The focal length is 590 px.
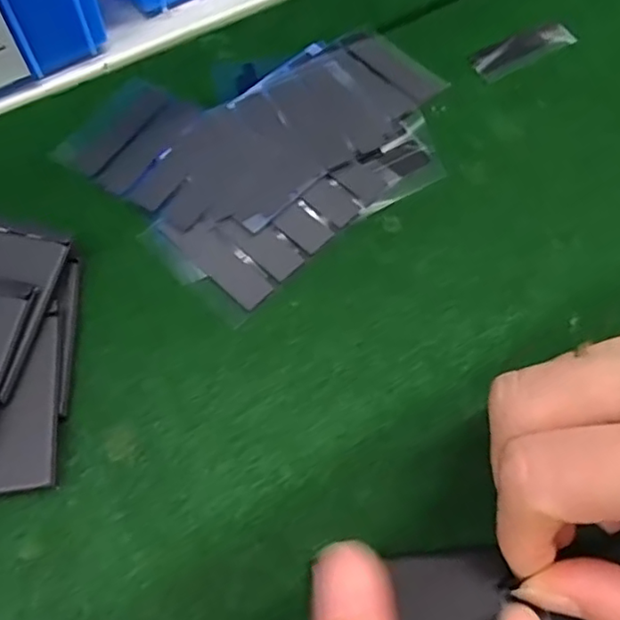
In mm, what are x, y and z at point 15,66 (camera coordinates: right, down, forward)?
(-112, -93, 225)

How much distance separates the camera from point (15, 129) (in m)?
0.232

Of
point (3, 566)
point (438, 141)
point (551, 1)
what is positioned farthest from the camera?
point (551, 1)

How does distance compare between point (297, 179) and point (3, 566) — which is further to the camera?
point (297, 179)

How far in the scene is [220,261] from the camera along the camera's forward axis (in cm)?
20.5

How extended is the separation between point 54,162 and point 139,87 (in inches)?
1.87

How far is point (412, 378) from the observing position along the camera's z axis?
0.189m

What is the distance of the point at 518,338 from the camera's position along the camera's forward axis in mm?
197

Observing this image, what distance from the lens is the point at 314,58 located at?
0.249m

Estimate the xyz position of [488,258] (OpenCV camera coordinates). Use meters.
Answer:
(0.063, -0.018, 0.208)

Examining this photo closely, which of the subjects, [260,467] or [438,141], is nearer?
[260,467]

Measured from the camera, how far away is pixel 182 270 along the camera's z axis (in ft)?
0.669

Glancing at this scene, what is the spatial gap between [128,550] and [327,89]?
181 mm

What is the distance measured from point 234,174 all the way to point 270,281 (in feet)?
0.150

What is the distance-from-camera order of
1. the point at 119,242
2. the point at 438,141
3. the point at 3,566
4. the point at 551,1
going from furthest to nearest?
the point at 551,1
the point at 438,141
the point at 119,242
the point at 3,566

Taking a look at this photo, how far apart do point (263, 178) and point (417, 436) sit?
4.21 inches

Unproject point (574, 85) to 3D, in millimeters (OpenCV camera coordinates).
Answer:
(110, -94, 248)

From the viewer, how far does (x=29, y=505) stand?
0.171m

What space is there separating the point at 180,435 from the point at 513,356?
0.360ft

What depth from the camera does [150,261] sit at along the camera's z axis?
0.672 ft

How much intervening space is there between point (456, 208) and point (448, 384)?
0.228ft

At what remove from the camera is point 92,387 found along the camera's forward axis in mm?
186

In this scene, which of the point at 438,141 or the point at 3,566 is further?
the point at 438,141
